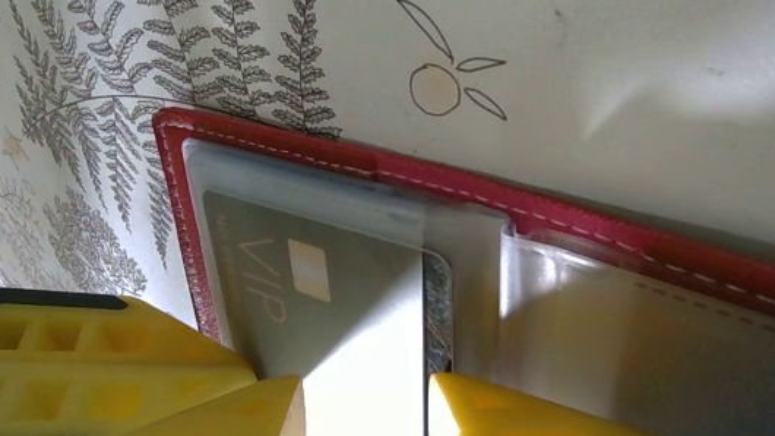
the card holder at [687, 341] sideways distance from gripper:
3.9 cm right.
